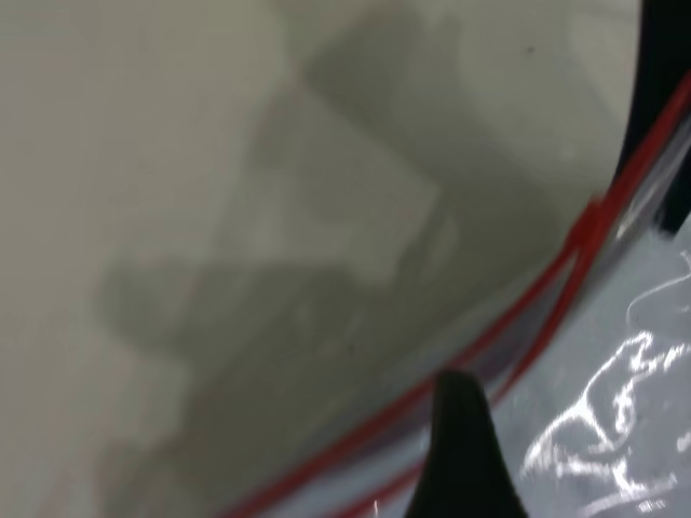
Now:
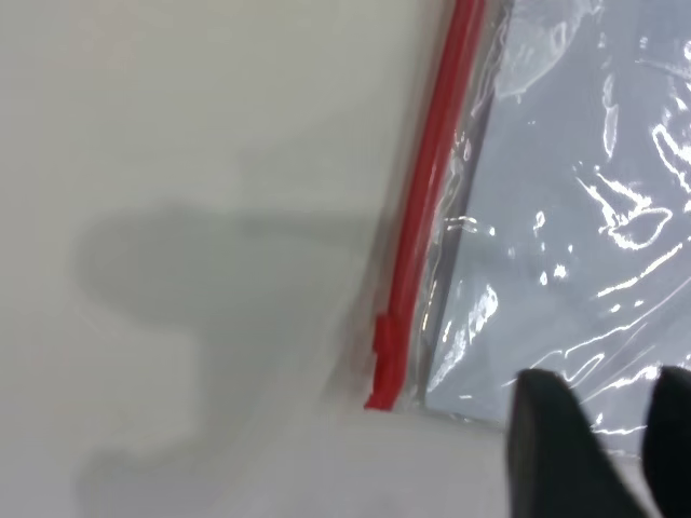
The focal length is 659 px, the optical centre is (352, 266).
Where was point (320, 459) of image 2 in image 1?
out of view
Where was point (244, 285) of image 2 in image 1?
out of view
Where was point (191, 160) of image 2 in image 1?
out of view
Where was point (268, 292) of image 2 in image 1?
out of view
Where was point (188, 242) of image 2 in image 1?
out of view
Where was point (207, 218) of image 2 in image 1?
out of view
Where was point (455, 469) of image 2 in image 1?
out of view
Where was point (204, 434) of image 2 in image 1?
out of view
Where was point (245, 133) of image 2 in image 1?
out of view
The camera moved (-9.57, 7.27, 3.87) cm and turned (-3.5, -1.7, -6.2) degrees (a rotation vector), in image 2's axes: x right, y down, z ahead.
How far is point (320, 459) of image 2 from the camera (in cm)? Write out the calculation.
Match in image 1: out of view, so can't triangulate
Depth ~ 20.2 cm
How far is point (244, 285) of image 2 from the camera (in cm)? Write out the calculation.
Match in image 1: out of view, so can't triangulate
Depth ~ 19.8 cm
